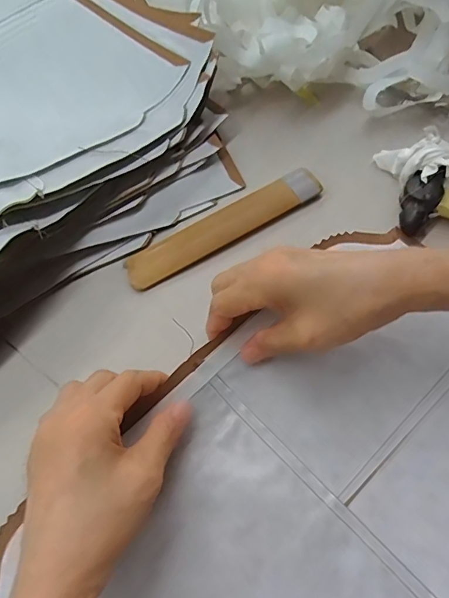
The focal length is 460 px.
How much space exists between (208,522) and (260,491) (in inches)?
1.46

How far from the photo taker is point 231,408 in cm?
30.9

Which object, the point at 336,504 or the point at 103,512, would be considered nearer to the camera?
the point at 103,512

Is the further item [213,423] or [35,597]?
[213,423]

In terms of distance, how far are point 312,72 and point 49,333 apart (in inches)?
12.06

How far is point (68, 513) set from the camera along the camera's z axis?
216 mm

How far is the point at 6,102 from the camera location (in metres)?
0.367

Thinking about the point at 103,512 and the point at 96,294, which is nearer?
the point at 103,512

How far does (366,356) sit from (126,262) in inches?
7.61

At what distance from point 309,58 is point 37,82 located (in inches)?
9.06

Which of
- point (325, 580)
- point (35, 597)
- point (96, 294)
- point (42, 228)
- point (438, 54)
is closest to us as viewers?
point (35, 597)

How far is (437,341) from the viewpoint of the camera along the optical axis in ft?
1.072

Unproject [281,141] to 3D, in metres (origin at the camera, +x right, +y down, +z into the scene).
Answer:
(0.051, -0.143, 0.413)

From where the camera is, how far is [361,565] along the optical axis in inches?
10.48

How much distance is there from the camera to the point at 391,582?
0.861 ft

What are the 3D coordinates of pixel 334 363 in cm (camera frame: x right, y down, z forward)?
(7.8, 4.5, 32.3)

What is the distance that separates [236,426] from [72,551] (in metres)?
0.127

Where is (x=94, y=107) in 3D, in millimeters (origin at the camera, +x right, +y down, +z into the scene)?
(-106, -156, 372)

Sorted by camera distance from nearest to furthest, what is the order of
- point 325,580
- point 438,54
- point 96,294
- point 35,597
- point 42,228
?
point 35,597
point 325,580
point 42,228
point 96,294
point 438,54

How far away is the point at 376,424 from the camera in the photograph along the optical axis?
30.4 centimetres

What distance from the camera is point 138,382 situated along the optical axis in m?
0.273

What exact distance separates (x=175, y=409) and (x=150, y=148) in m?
0.208

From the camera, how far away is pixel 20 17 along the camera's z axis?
418 millimetres
